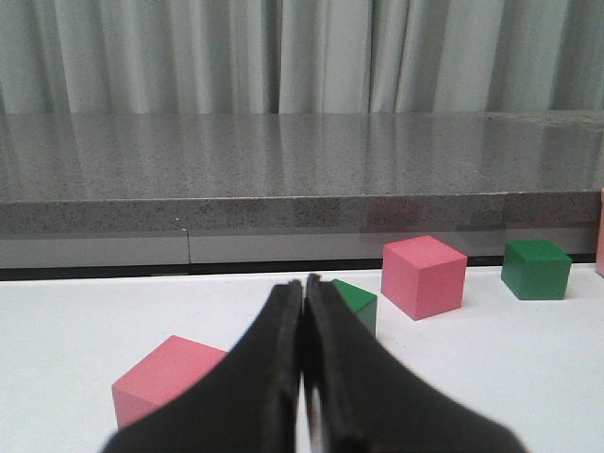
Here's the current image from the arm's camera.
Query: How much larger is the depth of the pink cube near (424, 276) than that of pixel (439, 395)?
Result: 15.2 inches.
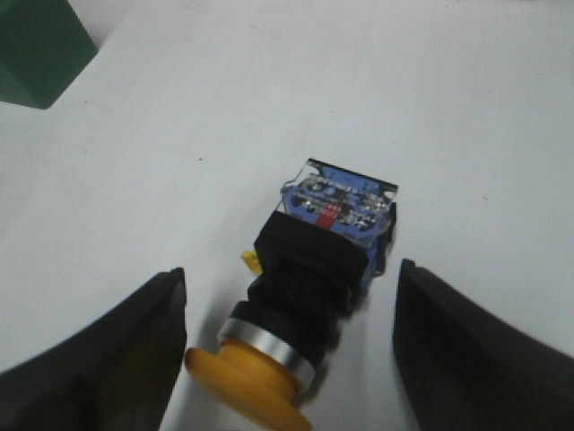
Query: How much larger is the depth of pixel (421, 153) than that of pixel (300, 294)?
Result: 2.4 inches.
